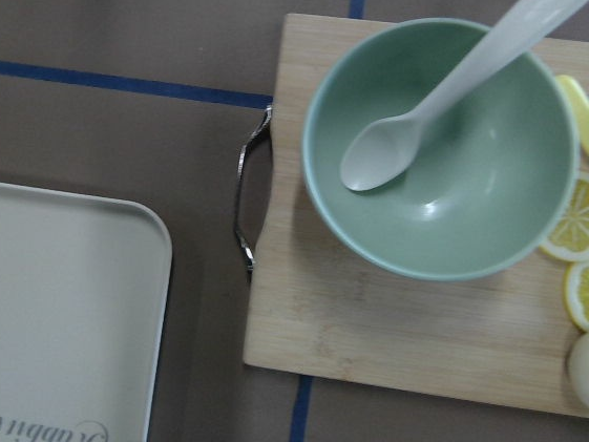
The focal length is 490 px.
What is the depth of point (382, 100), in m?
0.292
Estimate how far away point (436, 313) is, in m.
0.313
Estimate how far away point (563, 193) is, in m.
0.246
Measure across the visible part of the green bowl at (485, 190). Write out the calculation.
Physical size ≈ 13.7 cm
Edges: (323, 81), (556, 222)
Size in the image = sqrt((556 - 323)^2 + (222 - 81)^2) = 272 px
